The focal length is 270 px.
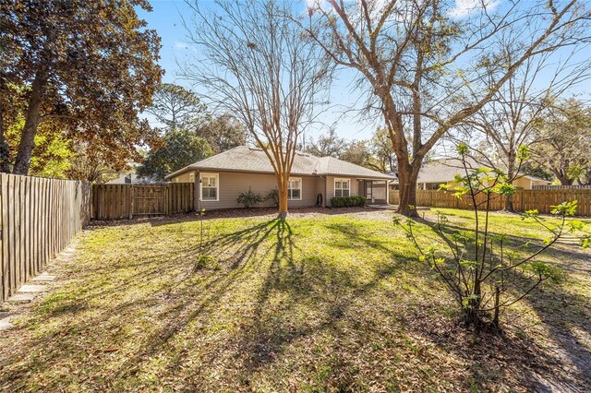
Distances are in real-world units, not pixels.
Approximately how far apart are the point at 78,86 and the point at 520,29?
47.2 feet

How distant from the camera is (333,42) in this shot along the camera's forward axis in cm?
1104

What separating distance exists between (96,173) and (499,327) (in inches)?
1034

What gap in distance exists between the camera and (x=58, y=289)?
157 inches

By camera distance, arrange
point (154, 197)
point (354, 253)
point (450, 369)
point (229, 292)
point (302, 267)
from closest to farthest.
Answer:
point (450, 369) < point (229, 292) < point (302, 267) < point (354, 253) < point (154, 197)

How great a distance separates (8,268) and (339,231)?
7.24 metres

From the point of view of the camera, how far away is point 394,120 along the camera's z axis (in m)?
11.0

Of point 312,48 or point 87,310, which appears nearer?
point 87,310

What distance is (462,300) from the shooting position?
113 inches

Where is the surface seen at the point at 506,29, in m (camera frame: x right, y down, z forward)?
(7.29, -5.76, 9.20)

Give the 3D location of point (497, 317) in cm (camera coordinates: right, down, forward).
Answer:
(213, 128, 281)

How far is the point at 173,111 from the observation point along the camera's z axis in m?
29.7

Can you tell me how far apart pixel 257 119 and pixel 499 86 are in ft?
28.2

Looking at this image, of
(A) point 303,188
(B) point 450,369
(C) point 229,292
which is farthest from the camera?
(A) point 303,188

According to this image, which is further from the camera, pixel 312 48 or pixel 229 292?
pixel 312 48

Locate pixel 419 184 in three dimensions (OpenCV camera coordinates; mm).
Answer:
(13301, -1236, 28500)

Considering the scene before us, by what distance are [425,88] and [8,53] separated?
1178 cm

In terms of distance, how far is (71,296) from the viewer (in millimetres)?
3748

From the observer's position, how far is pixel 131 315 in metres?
3.18

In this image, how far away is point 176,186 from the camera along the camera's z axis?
13.4m

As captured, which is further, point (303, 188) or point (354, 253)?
point (303, 188)

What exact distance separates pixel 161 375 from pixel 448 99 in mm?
10003

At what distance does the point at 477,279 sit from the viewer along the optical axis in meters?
2.83
